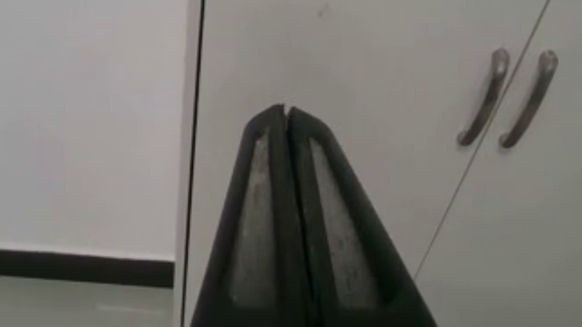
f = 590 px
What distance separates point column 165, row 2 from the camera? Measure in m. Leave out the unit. 0.658
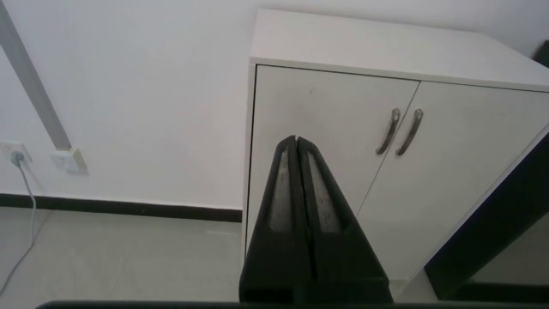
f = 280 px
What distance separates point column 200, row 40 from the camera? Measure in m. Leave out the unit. 0.607
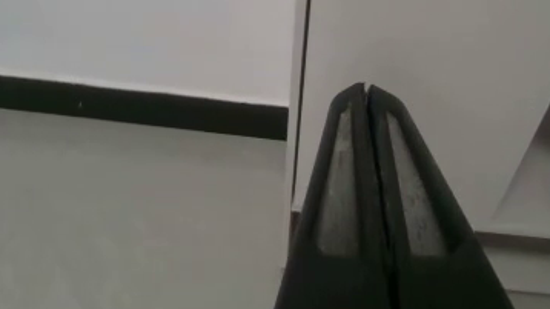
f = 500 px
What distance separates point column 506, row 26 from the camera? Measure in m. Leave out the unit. 0.384
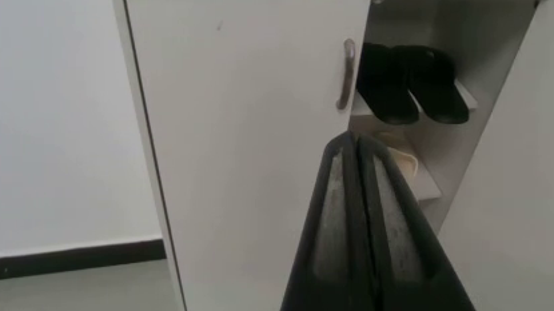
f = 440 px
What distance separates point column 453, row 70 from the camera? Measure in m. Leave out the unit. 0.652
